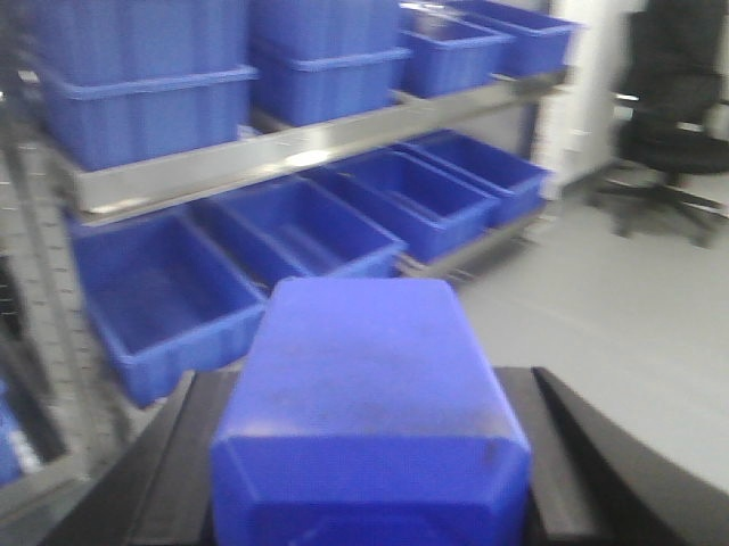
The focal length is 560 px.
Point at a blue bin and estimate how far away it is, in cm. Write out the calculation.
Pixel: (370, 431)
Edge pixels: (224, 412), (513, 412)
Size in the image = 513 − 224 = 289 px
True size ≈ 3.9 cm
Depth = focal length × true size ÷ size in the image = 560 × 3.9 ÷ 289 = 7.6 cm
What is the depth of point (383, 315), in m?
0.103
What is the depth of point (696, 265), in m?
2.788
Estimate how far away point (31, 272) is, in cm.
100.9
